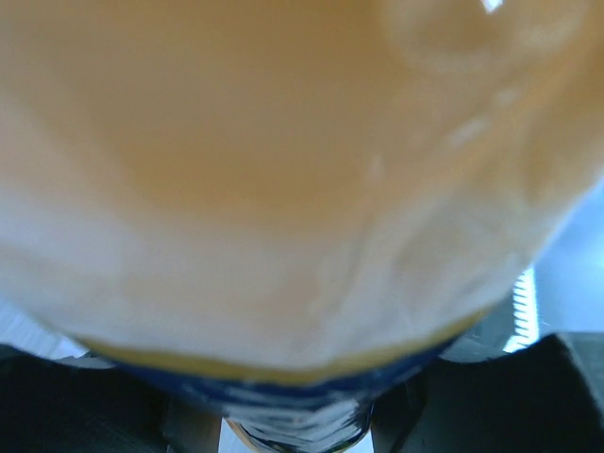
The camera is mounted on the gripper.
Prompt: What is the distance between the camera and the point at (511, 295)? (in centimetres) Tell me briefly.
Response: Roughly 46.9 centimetres from the viewpoint.

Prompt: What's the as-the-crow-flies distance from the point at (535, 296) to the point at (591, 208)? (in centimetres) Tell me briefly.
Response: About 19.1 centimetres.

Prompt: How much distance separates the camera from the point at (591, 208)? (in centimetres) Tell me briefly.
Response: I'd say 54.4 centimetres.

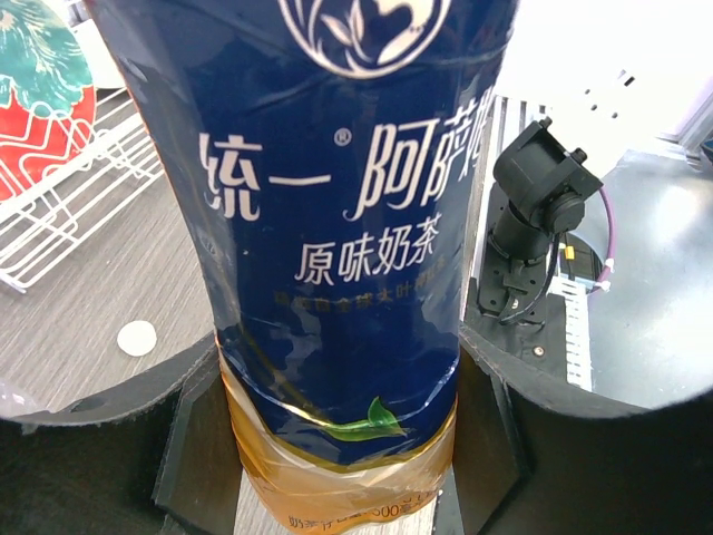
Prompt: What is the distance between the camera and the point at (67, 317)? (in centimetres) Tell me briefly.
Response: Roughly 41.2 centimetres from the viewpoint.

Prompt: What's the as-the-crow-flies distance from the point at (148, 165) to the point at (67, 317)? (in centimetres) Tell me briefly.
Response: About 21.1 centimetres.

Prompt: How much distance separates the camera from the point at (476, 260)? (in centimetres) Tell me briefly.
Response: I'd say 49.5 centimetres.

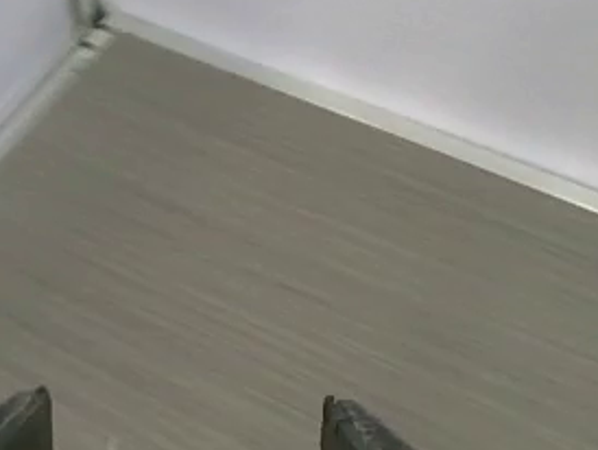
Prompt: What is the distance between the camera and the point at (583, 90)? (in centimetres) Tell me briefly.
Response: Roughly 71.2 centimetres from the viewpoint.

Prompt: What's the as-the-crow-flies distance from the point at (542, 392) to the point at (169, 317)? (in centimetres) Tell me briefly.
Response: About 28.3 centimetres.

Prompt: How much distance separates the camera from the point at (127, 204)? (in centimetres) Tell me briefly.
Response: I'd say 72.8 centimetres.

